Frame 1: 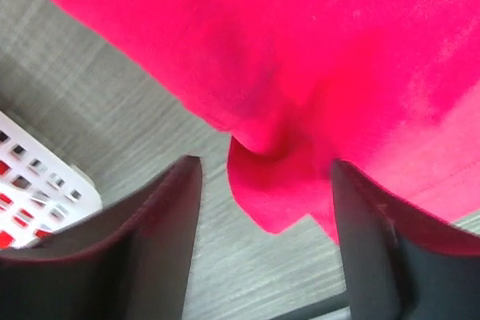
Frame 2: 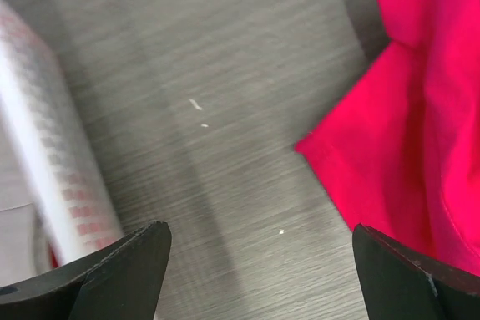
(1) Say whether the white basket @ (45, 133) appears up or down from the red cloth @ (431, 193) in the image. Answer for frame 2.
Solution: up
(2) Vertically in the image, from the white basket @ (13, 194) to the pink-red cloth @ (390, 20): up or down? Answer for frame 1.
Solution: up
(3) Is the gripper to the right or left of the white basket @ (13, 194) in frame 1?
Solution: right
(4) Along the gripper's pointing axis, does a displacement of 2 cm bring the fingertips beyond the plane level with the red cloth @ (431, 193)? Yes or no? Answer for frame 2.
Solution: no
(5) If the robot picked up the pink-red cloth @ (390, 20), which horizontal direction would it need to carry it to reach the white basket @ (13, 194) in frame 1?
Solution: left
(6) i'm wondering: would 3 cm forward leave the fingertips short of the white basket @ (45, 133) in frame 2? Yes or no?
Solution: yes
